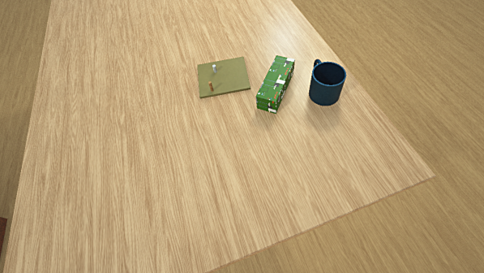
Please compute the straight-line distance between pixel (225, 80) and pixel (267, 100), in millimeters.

165 mm

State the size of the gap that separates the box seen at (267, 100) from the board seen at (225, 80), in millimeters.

40 mm

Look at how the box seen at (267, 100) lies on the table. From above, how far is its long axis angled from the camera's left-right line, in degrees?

66°

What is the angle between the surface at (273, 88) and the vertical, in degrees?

90°

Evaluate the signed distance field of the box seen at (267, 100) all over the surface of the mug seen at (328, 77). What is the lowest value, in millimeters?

51 mm

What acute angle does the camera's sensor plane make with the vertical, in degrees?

60°

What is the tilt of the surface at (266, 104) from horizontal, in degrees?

90°

